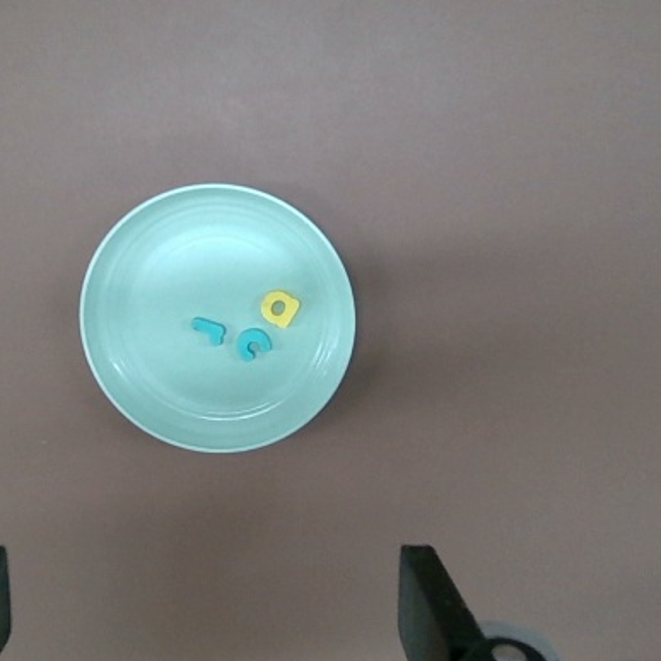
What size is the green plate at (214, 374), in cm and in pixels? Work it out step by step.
True size ≈ 19.6 cm
Edge pixels: (81, 318), (354, 318)
Apparent size = 354 - 81 = 273 px
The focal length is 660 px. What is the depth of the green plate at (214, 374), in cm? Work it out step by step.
Distance = focal length · true size / apparent size = 660 · 19.6 / 273 = 47.4 cm
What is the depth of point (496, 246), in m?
0.477
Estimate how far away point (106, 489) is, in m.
0.531
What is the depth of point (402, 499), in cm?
52.0
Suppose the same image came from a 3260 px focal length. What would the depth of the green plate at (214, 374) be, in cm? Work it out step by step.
Distance = focal length · true size / apparent size = 3260 · 19.6 / 273 = 234.1 cm
